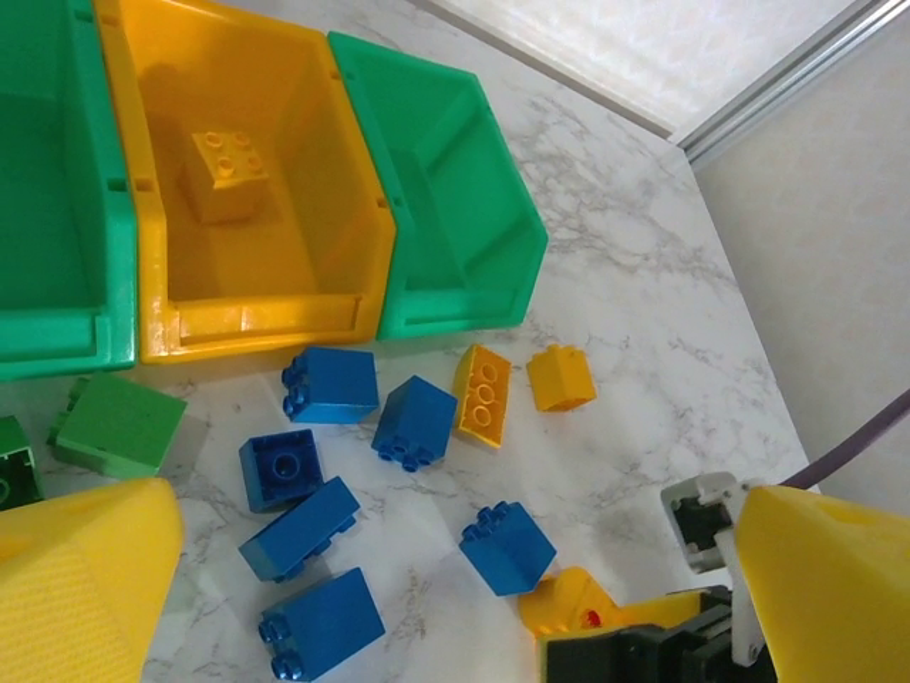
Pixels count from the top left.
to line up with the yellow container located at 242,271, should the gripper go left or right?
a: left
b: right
a
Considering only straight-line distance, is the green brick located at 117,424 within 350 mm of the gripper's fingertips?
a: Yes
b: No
a
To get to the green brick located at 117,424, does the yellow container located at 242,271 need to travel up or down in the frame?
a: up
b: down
b
